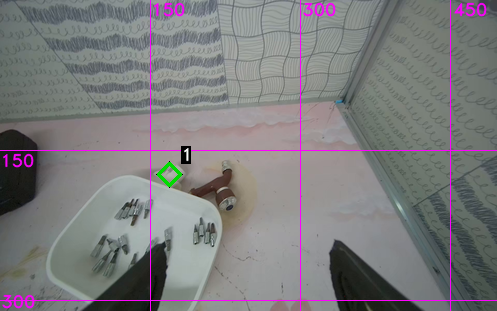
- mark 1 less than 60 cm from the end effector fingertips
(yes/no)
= yes
